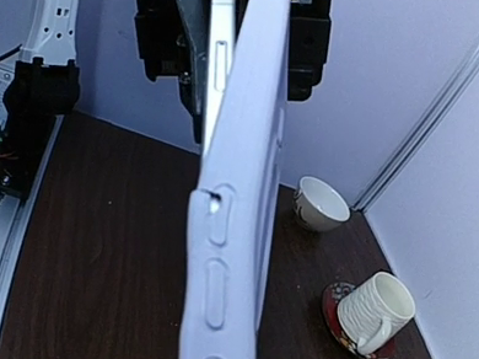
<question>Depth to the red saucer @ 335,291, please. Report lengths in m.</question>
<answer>0.644 m</answer>
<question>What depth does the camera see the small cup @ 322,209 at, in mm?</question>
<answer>787 mm</answer>
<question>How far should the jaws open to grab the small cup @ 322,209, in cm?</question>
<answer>9.9 cm</answer>
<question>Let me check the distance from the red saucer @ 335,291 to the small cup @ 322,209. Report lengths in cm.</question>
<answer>19.0 cm</answer>
